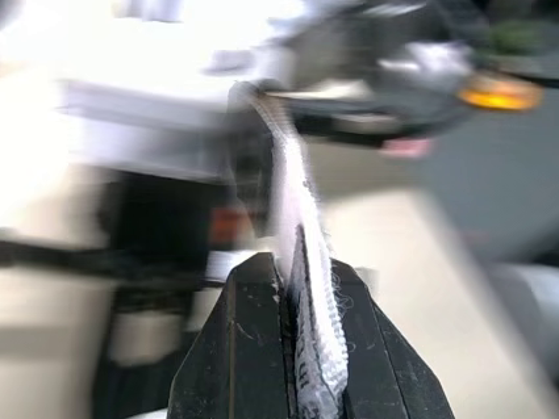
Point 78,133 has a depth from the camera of 4 inches.
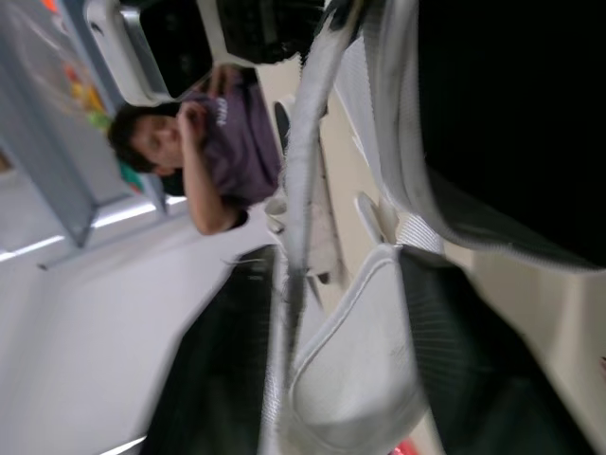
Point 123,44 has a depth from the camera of 6 inches.
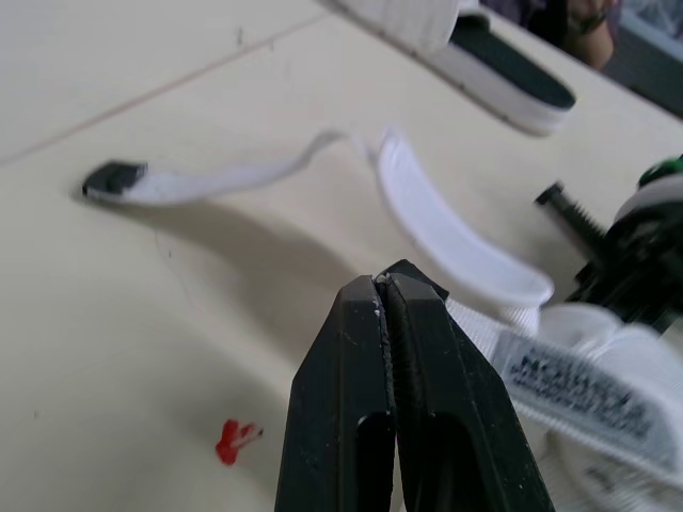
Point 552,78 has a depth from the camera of 14 inches.
